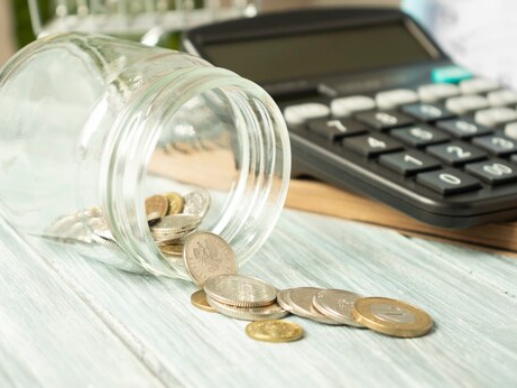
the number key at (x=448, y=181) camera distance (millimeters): 464
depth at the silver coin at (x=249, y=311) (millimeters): 407
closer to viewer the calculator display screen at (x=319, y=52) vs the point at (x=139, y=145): point at (x=139, y=145)
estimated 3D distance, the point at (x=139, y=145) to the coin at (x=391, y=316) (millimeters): 89
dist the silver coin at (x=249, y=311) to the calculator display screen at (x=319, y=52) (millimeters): 206
